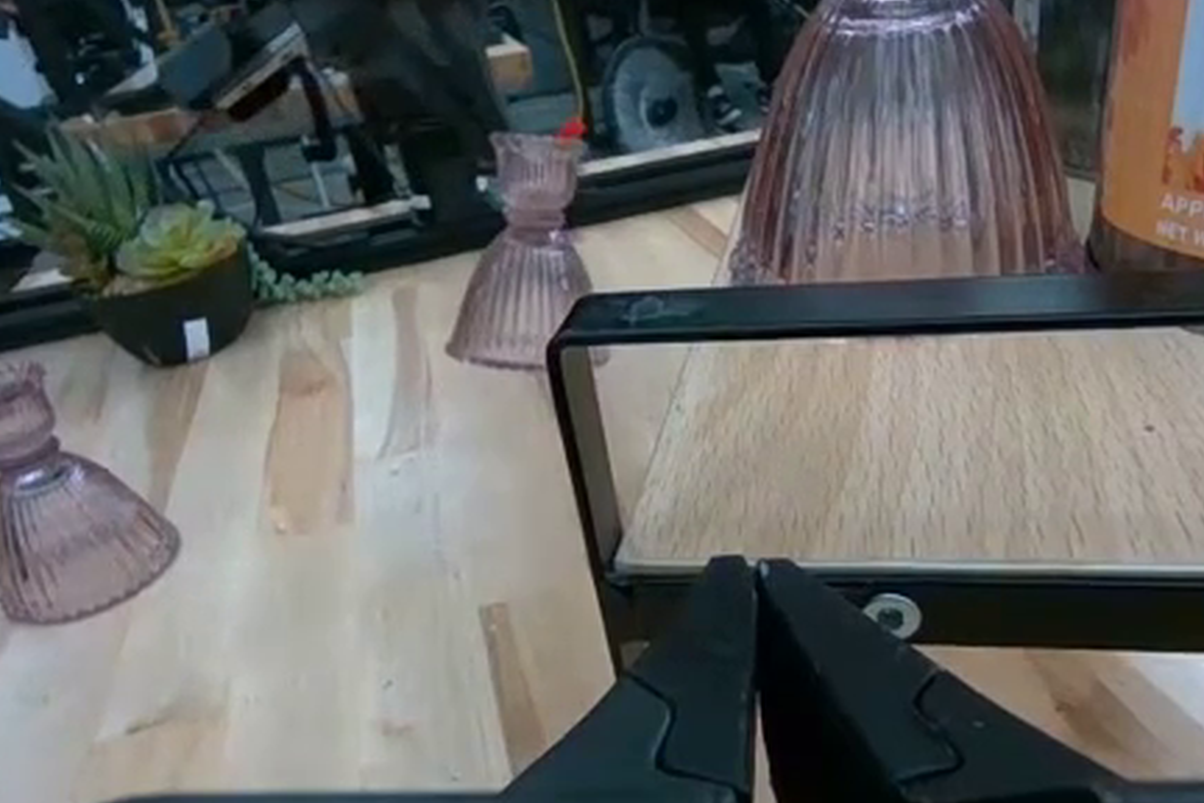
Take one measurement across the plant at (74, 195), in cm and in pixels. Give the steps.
Actual size ≈ 7.4 cm
Edges: (31, 169), (133, 232)
Size in the image = √((133 - 31)² + (232 - 169)²) = 120 px
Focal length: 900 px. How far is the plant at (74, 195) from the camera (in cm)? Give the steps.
Depth = focal length × actual size / size in the image = 900 × 7.4 / 120 = 55.5 cm
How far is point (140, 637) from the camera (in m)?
0.345
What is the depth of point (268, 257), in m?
0.662
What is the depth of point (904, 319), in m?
0.094
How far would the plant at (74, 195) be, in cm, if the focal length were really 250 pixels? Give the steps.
Depth = focal length × actual size / size in the image = 250 × 7.4 / 120 = 15.4 cm
